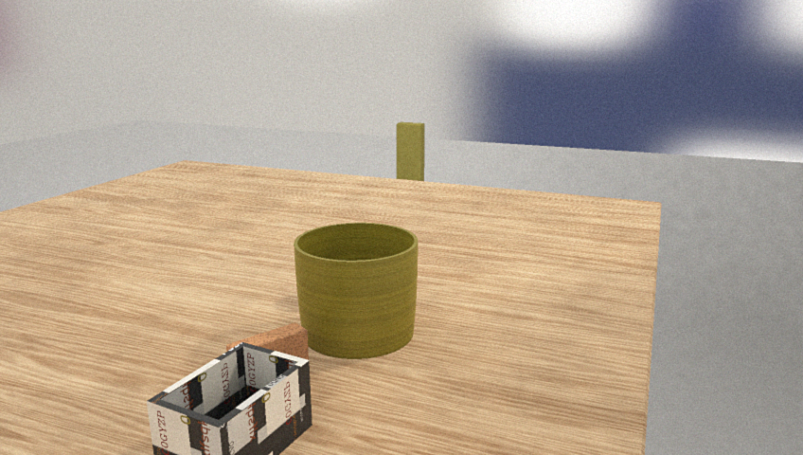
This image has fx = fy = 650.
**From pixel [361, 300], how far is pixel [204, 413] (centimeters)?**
13

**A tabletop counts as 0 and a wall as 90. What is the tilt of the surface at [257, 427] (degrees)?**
90

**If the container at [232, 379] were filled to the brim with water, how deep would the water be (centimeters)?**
4

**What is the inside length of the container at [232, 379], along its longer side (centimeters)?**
6

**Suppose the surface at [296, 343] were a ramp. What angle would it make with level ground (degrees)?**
90

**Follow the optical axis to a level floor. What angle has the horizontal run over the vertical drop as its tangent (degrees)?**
73

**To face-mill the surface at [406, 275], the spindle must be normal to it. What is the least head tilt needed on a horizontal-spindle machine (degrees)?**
1

